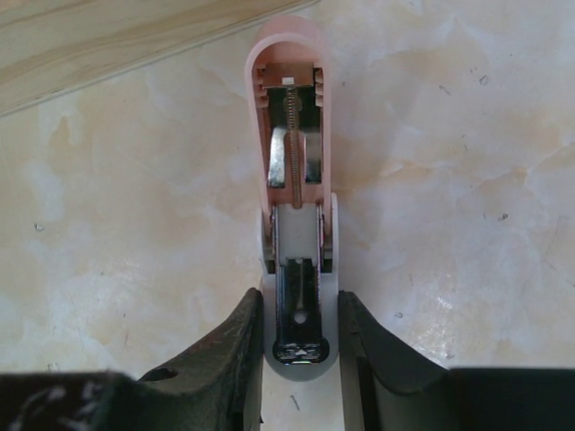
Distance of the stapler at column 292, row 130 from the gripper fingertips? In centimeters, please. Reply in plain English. The distance separating the stapler at column 292, row 130 from the fingertips is 6.2 cm.
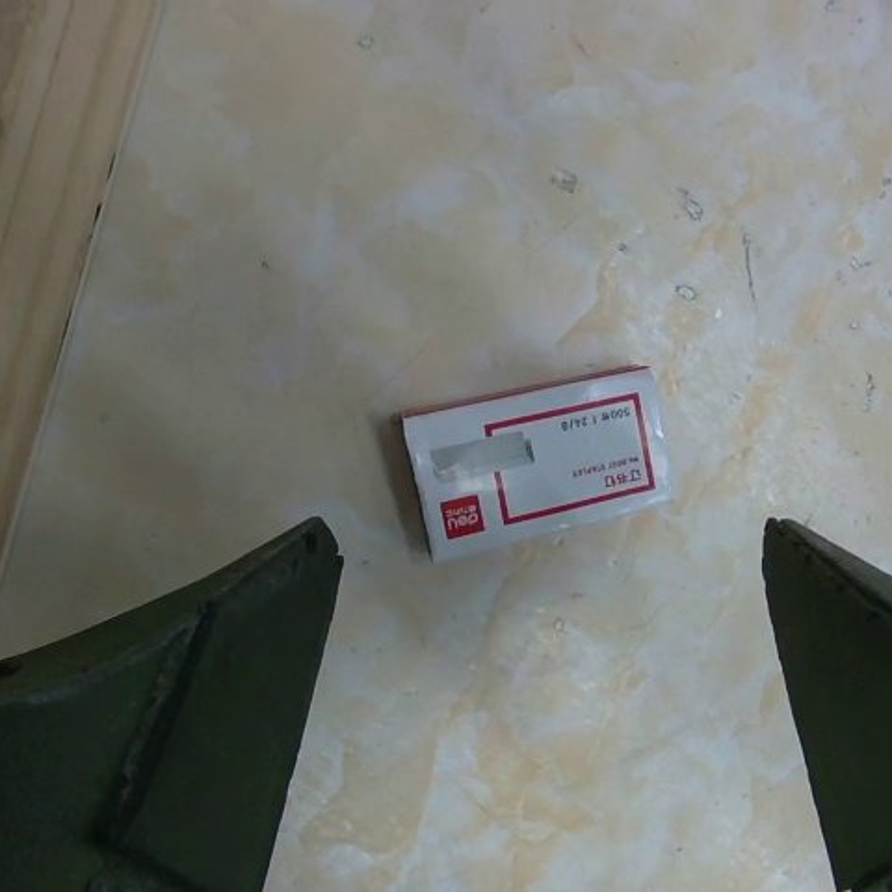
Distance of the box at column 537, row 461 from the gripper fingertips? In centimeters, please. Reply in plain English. The distance separating the box at column 537, row 461 from the fingertips is 4.4 cm.
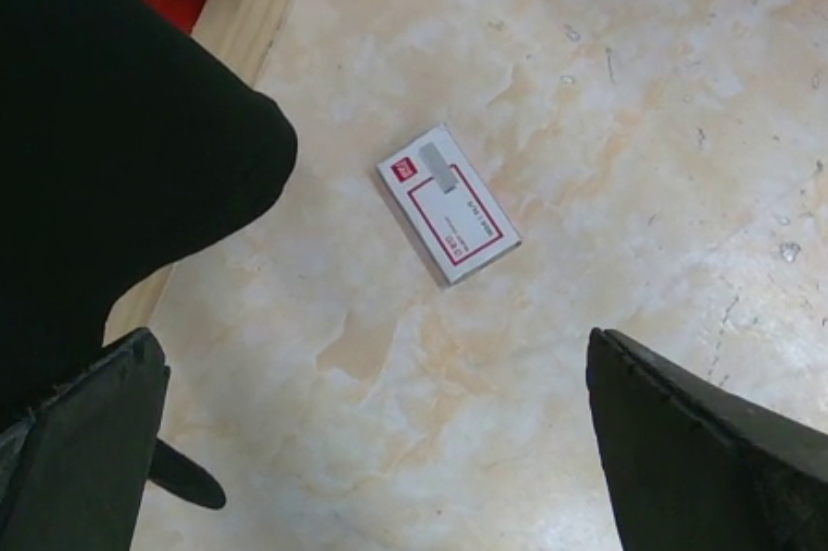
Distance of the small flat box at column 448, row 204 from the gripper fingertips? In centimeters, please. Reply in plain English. The distance separating the small flat box from the fingertips is 19.6 cm.
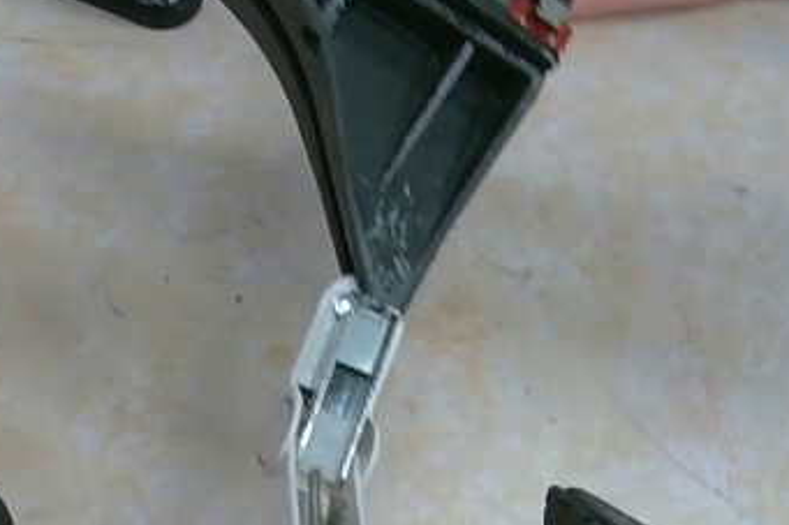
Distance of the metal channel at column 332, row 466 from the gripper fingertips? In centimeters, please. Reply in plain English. The distance separating the metal channel at column 332, row 466 from the fingertips is 9.7 cm.
